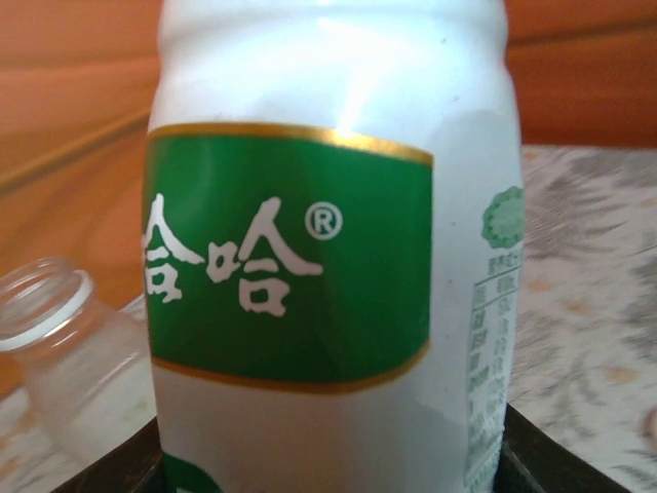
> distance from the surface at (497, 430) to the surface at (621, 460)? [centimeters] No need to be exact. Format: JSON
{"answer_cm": 23}
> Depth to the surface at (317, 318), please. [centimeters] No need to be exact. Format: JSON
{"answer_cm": 5}
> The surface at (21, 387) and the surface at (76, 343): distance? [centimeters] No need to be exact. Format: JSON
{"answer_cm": 38}
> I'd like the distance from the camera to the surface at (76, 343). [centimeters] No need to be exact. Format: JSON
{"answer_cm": 16}
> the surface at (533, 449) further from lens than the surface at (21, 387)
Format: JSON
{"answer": false}
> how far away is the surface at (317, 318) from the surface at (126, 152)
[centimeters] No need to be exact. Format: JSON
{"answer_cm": 54}
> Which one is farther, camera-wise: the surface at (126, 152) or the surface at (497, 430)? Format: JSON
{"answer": "surface at (126, 152)"}
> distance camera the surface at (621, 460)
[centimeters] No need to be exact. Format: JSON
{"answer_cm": 22}
